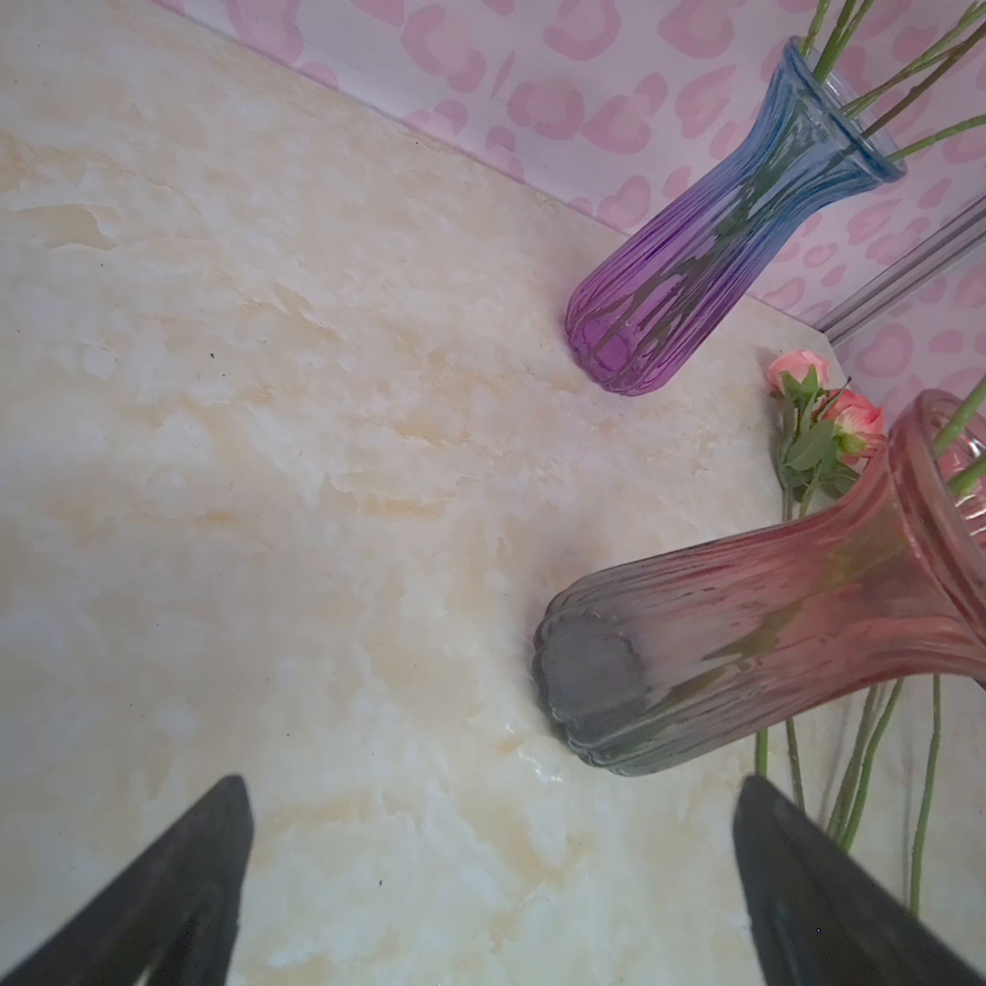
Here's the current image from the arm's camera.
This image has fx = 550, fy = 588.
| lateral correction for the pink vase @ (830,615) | right |
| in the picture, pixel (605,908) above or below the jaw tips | below |
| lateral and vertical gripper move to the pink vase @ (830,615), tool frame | right 0.124m and down 0.037m |
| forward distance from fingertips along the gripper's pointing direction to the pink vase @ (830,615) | 0.095m |
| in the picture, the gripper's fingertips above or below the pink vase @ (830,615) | below |
